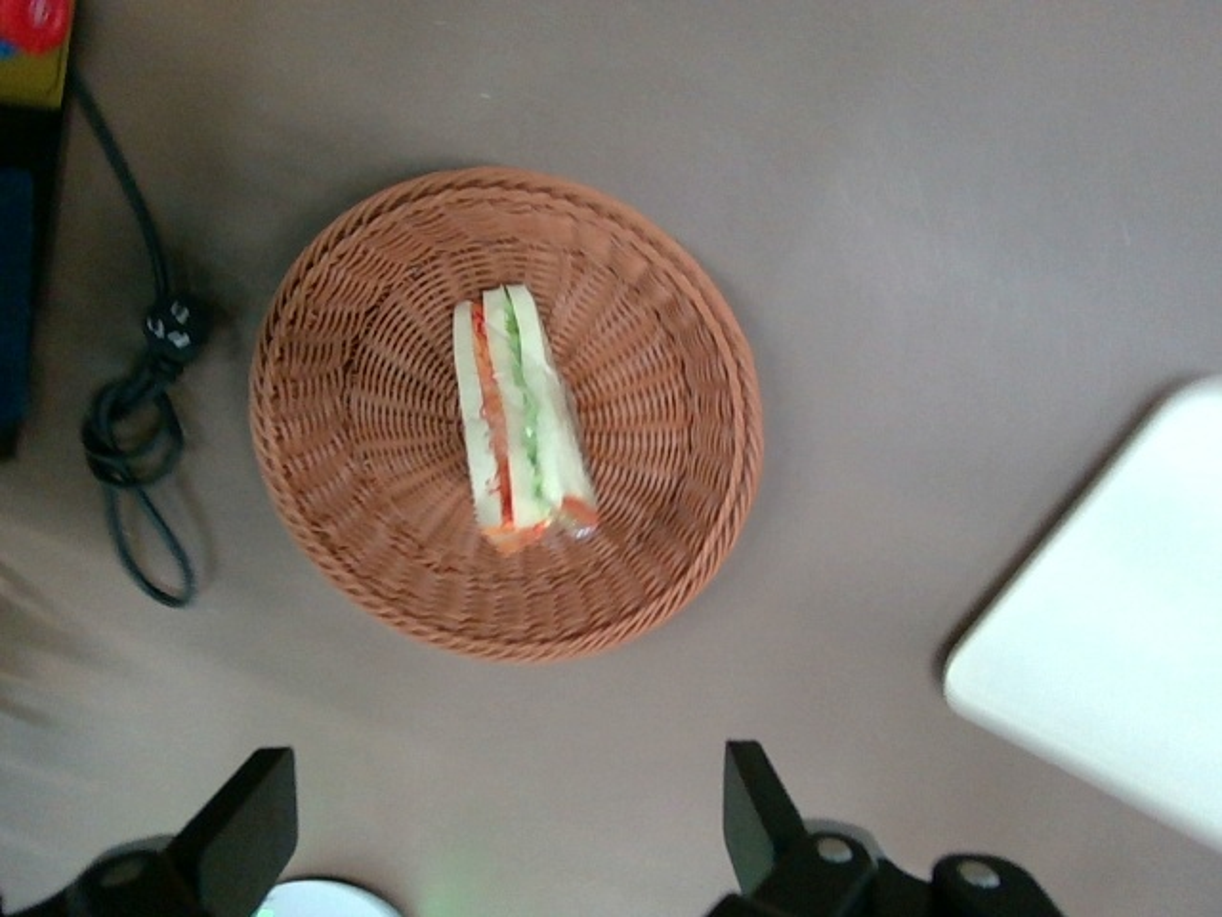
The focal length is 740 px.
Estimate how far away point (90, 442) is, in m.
0.466
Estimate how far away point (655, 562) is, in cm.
46.8
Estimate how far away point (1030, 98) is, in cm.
39.5
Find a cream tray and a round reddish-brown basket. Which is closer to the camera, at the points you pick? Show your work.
Cream tray: at (1127, 669), depth ≈ 51.2 cm
Round reddish-brown basket: at (363, 383), depth ≈ 45.8 cm
Comparison: 45.8 < 51.2
Closer to the camera: round reddish-brown basket
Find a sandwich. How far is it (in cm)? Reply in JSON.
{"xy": [516, 426], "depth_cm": 37.3}
